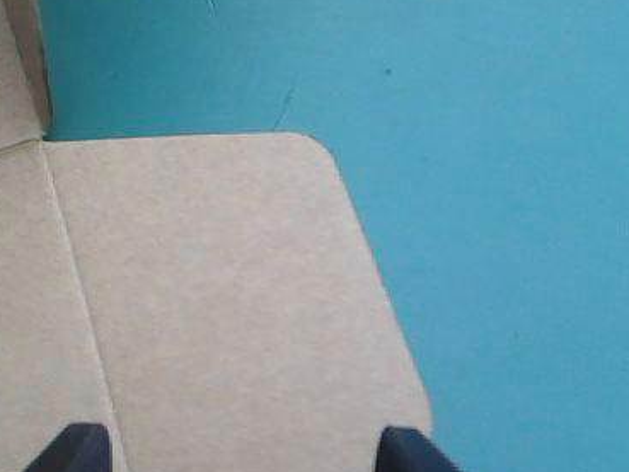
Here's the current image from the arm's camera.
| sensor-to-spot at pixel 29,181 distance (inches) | 11.6 |
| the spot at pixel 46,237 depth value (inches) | 11.3 |
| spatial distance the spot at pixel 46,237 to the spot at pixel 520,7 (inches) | 7.5 |
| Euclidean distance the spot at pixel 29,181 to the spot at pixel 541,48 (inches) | 7.5 |
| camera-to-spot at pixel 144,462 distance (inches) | 10.3 |
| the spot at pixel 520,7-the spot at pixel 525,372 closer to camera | spot at pixel 525,372 |
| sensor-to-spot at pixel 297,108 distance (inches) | 12.1 |
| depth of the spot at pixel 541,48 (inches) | 12.4 |
